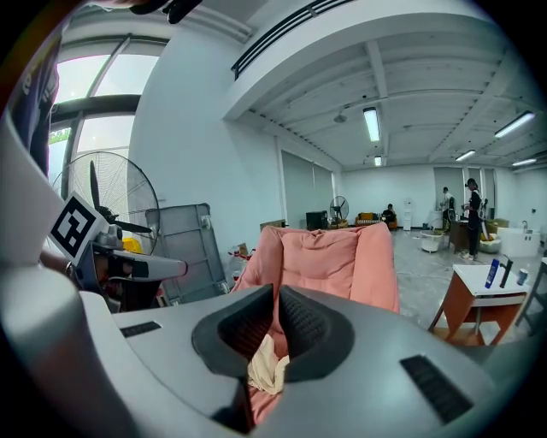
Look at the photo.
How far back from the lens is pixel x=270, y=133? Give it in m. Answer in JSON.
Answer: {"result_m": 2.32}
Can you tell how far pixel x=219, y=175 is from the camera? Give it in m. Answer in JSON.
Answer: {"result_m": 1.64}
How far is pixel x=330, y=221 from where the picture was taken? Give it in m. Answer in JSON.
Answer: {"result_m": 3.95}
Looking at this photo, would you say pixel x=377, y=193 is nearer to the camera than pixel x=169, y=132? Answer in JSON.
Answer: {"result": false}
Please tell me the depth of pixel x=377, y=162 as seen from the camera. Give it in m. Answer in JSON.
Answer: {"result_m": 3.52}
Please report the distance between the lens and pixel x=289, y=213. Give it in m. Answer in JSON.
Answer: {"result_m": 2.90}
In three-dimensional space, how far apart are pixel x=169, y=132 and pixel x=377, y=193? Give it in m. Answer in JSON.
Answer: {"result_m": 5.98}
